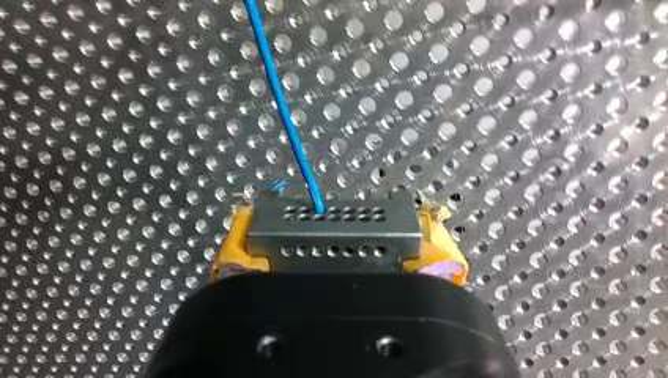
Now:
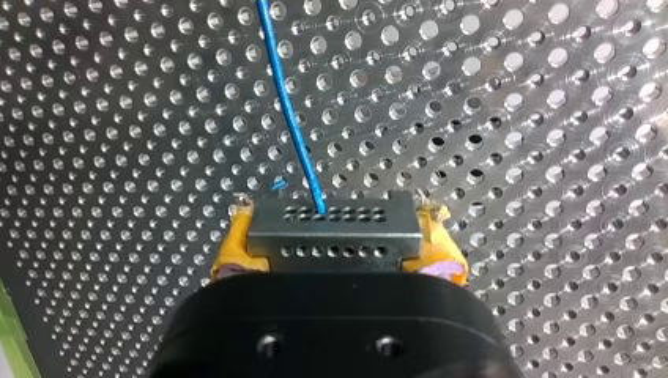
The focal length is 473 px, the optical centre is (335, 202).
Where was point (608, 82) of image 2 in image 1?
[539, 216]
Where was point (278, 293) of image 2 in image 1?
on the gripper
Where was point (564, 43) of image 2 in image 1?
[497, 185]
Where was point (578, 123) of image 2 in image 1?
[518, 250]
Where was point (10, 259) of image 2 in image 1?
out of view
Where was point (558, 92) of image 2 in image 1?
[497, 224]
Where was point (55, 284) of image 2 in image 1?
out of view
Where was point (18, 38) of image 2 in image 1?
out of view
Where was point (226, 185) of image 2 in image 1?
hidden
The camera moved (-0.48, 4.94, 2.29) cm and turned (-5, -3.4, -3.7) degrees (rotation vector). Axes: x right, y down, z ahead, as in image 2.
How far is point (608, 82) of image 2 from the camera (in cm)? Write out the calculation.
Same point in image 1: (539, 216)
Lens distortion: small
Without the rotation = (539, 216) rotated by (5, 3.4, 3.7) degrees = (573, 189)
Parallax in y = 189 − 82 = 107 px
Pixels from centre = 189 − 202 = -13 px
Depth = (focal length × move down − pixels from centre × move ahead) ÷ parallax = (473 × 4.94 − (-13) × 2.29) ÷ 107 = (2336.62 − (-29.77)) ÷ 107 = 2366.39 ÷ 107 = 22.1 cm
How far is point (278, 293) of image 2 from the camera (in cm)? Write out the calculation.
Same point in image 1: it moves with the camera, so can't triangulate
Estimated depth ≈ 8.6 cm
